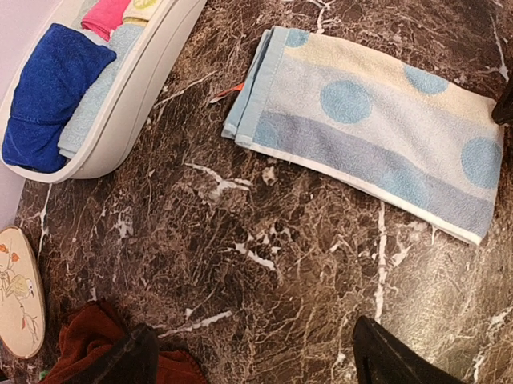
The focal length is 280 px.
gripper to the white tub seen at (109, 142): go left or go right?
Left.
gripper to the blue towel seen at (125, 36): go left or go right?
Left.
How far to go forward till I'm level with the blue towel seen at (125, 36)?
214 millimeters.
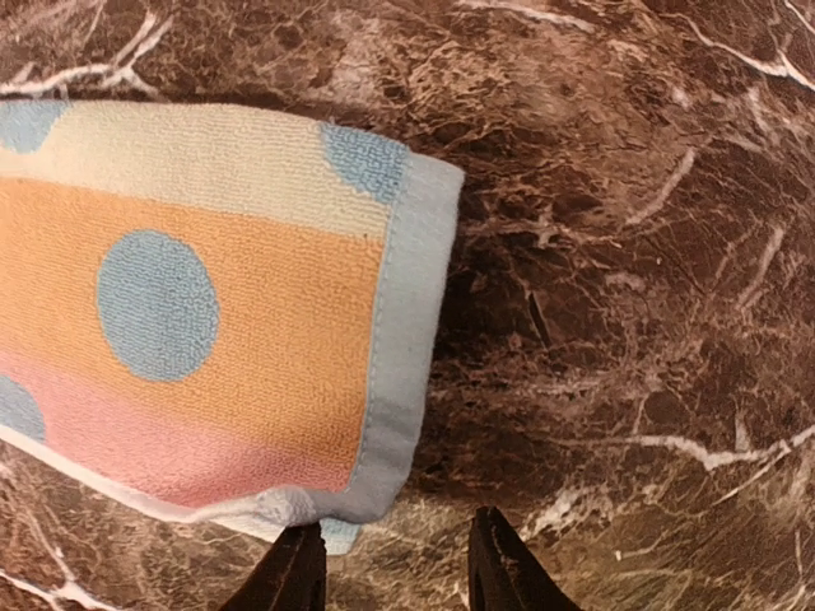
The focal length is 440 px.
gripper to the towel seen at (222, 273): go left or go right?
Left.
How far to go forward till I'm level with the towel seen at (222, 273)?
42 millimeters.
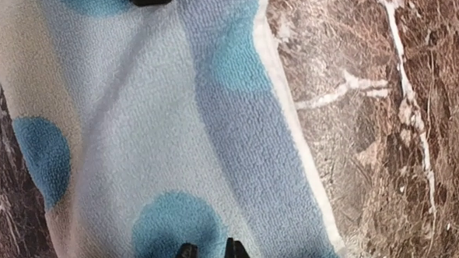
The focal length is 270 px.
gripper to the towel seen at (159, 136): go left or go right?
Left.
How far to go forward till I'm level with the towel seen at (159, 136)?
31 millimeters.
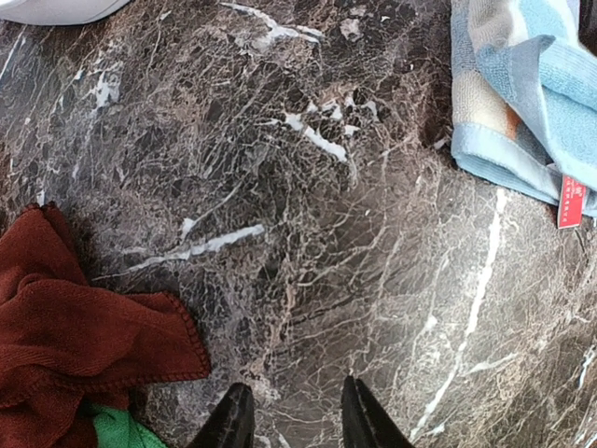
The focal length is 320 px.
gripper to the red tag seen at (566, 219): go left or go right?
Right.
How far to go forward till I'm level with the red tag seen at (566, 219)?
65 millimeters.
